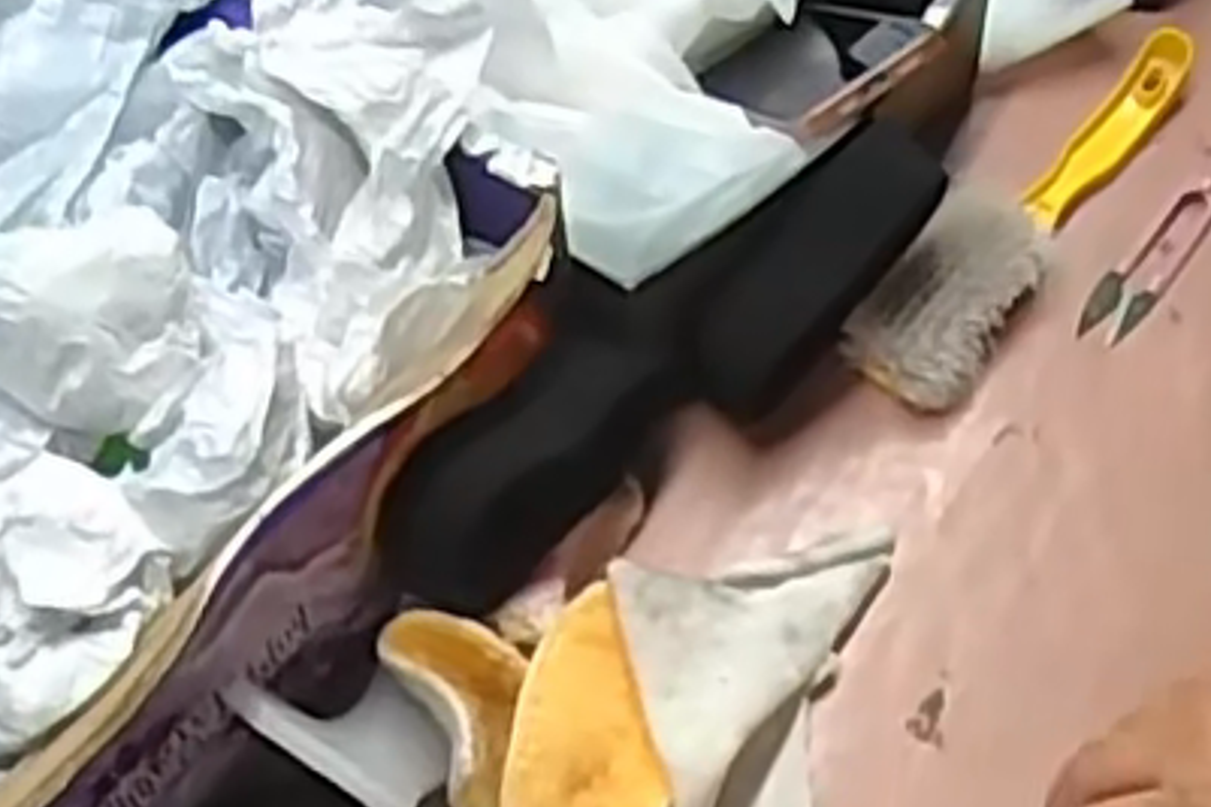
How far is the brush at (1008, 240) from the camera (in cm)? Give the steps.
Edge pixels: (1169, 26), (899, 402)
Real size parallel to the image plane ~ 20.1 cm
Size in the image = sqrt((1169 - 899)**2 + (402 - 26)**2) = 463 px
Focal length ~ 1700 px
Distance = focal length * real size / size in the image = 1700 * 20.1 / 463 = 73.8 cm
